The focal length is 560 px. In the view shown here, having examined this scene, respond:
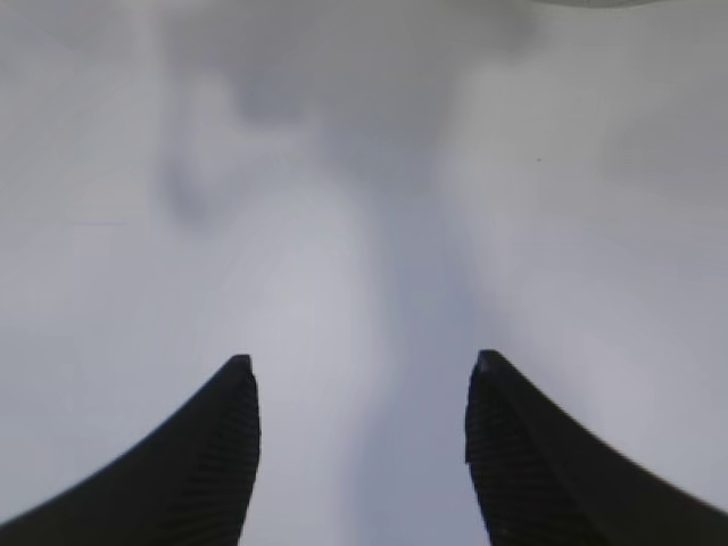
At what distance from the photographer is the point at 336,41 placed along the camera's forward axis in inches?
10.25

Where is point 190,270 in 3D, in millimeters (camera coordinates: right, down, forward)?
(-87, 9, 277)

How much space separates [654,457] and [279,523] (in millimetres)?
214

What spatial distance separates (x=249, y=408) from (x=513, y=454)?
0.162ft

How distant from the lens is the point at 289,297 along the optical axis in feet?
0.931

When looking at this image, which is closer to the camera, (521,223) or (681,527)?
(681,527)

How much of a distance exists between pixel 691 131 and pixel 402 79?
0.487ft

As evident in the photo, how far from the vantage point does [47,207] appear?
0.265 m

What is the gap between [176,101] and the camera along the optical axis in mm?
260

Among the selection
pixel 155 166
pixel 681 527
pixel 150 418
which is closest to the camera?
pixel 681 527

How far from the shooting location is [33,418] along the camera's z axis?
28.7 centimetres

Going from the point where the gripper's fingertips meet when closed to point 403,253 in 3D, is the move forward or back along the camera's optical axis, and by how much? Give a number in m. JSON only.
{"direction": "forward", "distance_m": 0.162}

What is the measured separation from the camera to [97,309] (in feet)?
0.911

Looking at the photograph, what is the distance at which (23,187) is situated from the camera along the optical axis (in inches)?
10.34

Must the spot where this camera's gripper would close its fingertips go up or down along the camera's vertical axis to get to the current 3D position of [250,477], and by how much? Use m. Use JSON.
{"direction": "down", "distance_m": 0.019}

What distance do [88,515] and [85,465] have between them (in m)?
0.270

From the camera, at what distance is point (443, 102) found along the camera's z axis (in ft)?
0.885

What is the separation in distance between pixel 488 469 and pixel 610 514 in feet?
0.138

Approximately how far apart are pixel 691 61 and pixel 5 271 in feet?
1.141

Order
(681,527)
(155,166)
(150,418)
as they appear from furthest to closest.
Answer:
1. (150,418)
2. (155,166)
3. (681,527)

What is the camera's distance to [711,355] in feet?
1.009

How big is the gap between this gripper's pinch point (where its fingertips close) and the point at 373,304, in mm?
167

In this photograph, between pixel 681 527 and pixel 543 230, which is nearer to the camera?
pixel 681 527

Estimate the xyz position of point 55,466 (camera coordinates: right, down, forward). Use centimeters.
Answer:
(-16.3, 11.2, 29.4)

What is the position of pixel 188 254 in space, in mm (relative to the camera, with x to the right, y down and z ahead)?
(-88, 1, 275)

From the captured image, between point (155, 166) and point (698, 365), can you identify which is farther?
point (698, 365)

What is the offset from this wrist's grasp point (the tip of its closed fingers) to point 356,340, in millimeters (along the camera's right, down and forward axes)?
(-4, 21, 170)
